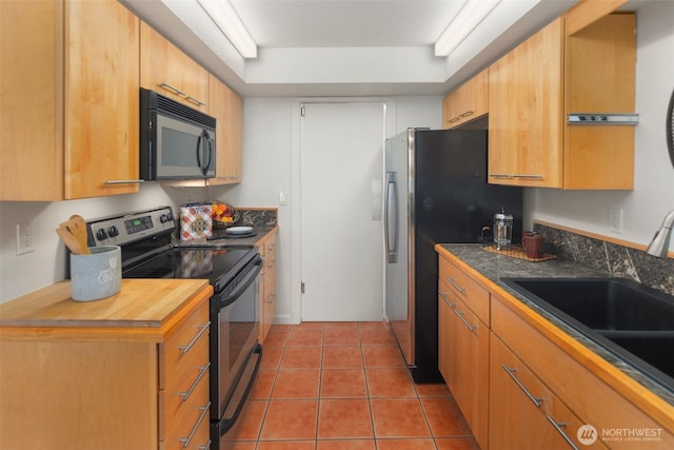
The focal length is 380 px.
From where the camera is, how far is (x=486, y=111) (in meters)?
2.51

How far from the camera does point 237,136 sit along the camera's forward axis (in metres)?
3.38

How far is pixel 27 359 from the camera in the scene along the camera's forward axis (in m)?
1.17

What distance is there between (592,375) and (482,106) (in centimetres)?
200

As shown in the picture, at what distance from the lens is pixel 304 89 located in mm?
3336

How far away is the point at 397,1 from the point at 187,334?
2198 millimetres

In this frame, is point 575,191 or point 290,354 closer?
point 575,191

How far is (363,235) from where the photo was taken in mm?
3719

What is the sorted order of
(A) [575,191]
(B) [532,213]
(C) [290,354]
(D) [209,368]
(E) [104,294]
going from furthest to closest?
1. (C) [290,354]
2. (B) [532,213]
3. (A) [575,191]
4. (D) [209,368]
5. (E) [104,294]

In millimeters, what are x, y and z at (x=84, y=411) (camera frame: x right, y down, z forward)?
(-781, 577, 1176)

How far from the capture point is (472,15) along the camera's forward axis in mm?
2402

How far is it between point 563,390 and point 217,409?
1346 mm

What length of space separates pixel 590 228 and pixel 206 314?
193 centimetres

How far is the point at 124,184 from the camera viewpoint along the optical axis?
161 centimetres

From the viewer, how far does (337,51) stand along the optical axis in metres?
3.11

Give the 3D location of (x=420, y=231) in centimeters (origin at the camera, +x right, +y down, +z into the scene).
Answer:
(57, 4, 258)

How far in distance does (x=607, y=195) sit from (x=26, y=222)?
252 cm

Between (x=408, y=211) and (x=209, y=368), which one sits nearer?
(x=209, y=368)

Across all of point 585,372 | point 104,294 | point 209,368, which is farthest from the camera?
point 209,368

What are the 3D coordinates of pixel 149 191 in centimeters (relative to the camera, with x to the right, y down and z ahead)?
(-121, -22, 244)

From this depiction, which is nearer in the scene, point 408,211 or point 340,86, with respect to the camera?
point 408,211

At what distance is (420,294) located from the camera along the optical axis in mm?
2598

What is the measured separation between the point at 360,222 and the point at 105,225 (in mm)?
2307
